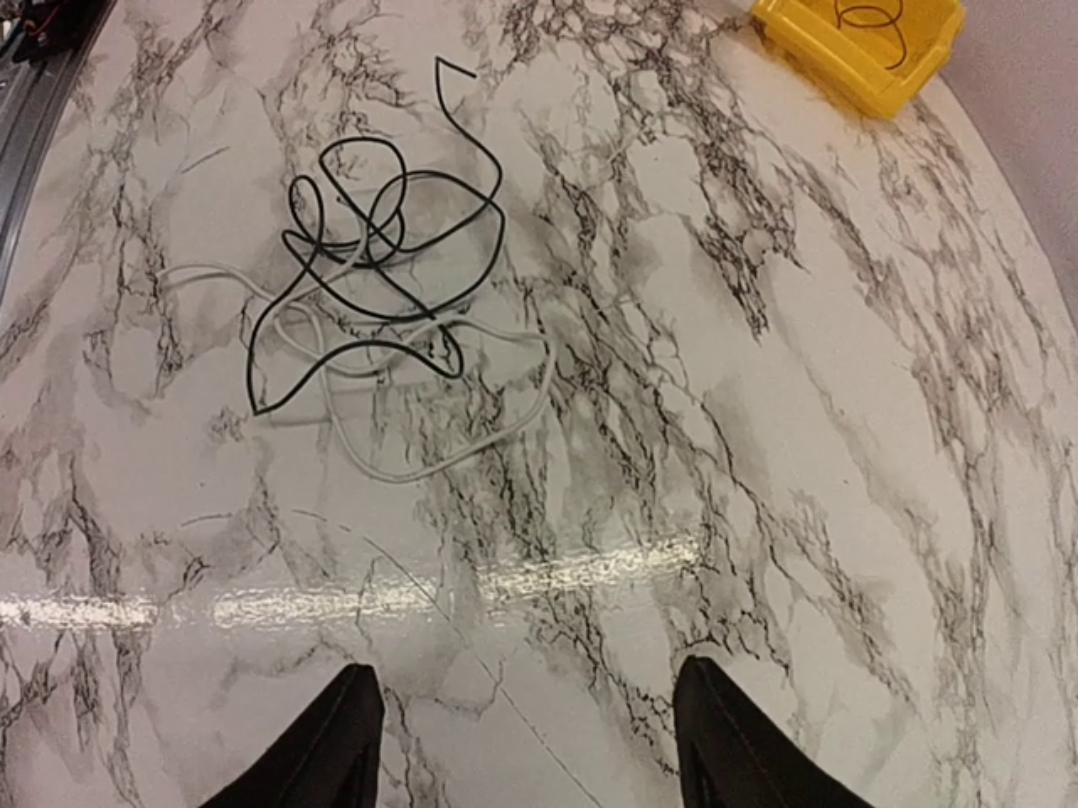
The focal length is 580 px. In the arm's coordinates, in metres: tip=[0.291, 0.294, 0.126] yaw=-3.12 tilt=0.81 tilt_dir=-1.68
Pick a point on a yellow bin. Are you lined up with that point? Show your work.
Yellow bin: at (848, 54)
Where the gripper would land if lowered vertically: (486, 647)
Gap right in the picture ≈ 0.225 m
Gap up in the picture ≈ 0.329 m
Picture right, in the arm's axes = (cos(yaw), sin(yaw)) = (cos(-3.12), sin(-3.12)) = (-1.000, -0.022)
Picture up, in the arm's axes = (-sin(yaw), cos(yaw)) = (0.022, -1.000)
Move = gap right × picture right + gap up × picture up = 0.225 × (-1.000, -0.022) + 0.329 × (0.022, -1.000) = (-0.218, -0.334) m
Goal = tip + move = (0.291, 0.294) + (-0.218, -0.334) = (0.073, -0.040) m
Length of the move = √((-0.218)² + (-0.334)²) = 0.399 m
Lined up (within 0.02 m)? 0.399 ≥ 0.02, so no
